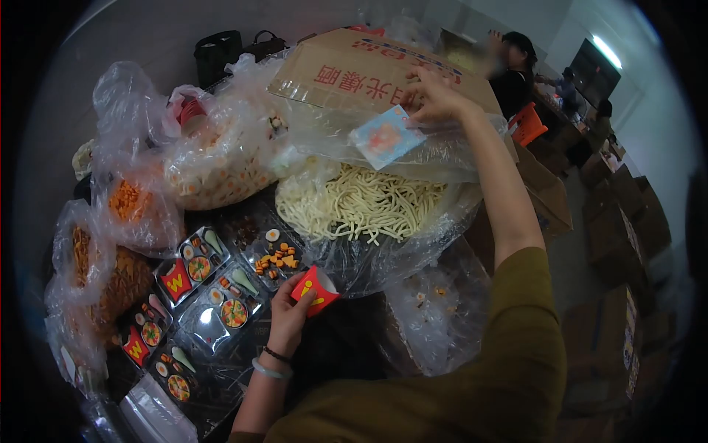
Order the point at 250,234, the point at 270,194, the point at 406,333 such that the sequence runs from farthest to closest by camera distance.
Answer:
the point at 406,333 > the point at 270,194 > the point at 250,234

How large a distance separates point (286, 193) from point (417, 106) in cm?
34.5

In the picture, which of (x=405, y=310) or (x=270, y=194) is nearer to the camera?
(x=270, y=194)

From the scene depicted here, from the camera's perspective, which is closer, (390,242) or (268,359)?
(268,359)

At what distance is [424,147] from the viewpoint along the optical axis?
1.177 feet

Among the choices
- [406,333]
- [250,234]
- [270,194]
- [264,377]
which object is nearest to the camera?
[264,377]

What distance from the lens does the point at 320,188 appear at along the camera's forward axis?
19.00 inches

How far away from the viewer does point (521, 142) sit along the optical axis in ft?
2.944

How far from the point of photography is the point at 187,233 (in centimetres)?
43.2

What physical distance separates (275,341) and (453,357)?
0.570 m

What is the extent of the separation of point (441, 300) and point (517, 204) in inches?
23.43

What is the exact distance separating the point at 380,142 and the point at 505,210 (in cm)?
23.6

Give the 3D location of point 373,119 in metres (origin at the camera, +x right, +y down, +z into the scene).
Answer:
(0.027, -0.189, 0.377)

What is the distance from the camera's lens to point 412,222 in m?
0.541

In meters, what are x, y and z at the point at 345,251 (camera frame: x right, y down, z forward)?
(-0.029, 0.057, 0.486)

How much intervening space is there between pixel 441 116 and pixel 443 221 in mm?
240

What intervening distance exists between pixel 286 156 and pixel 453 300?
2.488ft

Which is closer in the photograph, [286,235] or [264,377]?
[264,377]

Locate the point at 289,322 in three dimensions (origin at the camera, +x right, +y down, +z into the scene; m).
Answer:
(-0.107, 0.151, 0.315)

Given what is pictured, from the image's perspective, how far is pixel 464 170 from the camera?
14.34 inches

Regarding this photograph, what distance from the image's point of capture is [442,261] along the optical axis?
841 millimetres

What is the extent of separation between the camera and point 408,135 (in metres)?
0.370

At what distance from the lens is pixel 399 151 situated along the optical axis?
0.364 meters
